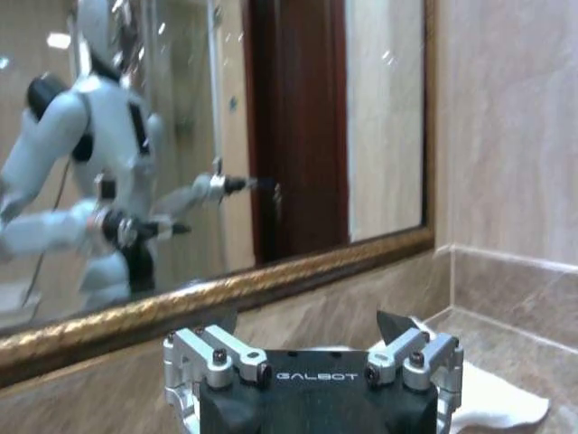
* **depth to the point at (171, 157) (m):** 2.338
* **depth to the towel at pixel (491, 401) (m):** 0.442
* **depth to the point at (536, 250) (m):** 0.610
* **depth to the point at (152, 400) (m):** 0.379
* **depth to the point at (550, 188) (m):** 0.586
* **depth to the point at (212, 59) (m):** 1.883
